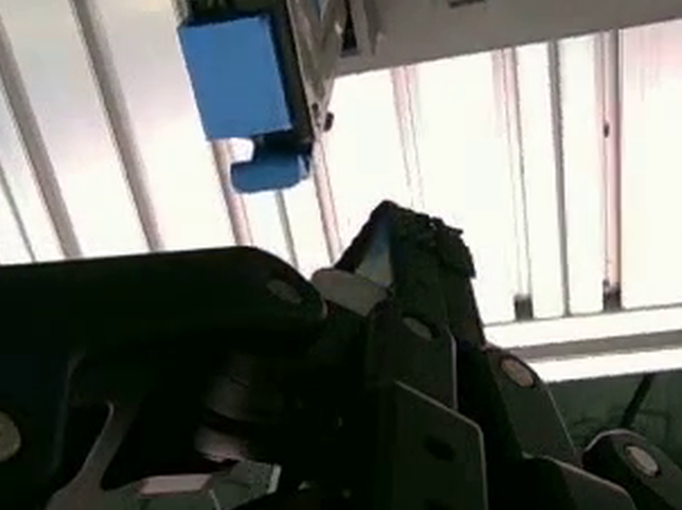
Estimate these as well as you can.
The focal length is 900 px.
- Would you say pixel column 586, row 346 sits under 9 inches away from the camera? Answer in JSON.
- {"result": false}
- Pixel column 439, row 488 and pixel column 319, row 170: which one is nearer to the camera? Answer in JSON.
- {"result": "pixel column 439, row 488"}
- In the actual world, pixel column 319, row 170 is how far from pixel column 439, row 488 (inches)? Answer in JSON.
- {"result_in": 12.1}
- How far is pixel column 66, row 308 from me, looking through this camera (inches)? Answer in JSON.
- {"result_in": 3.6}
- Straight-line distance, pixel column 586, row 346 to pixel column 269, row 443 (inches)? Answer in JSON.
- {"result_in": 13.2}
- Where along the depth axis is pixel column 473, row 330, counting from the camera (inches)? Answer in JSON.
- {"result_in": 5.4}
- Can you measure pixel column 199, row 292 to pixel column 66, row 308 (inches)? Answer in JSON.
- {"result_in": 0.7}
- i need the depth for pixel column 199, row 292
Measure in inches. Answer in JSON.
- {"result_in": 4.1}
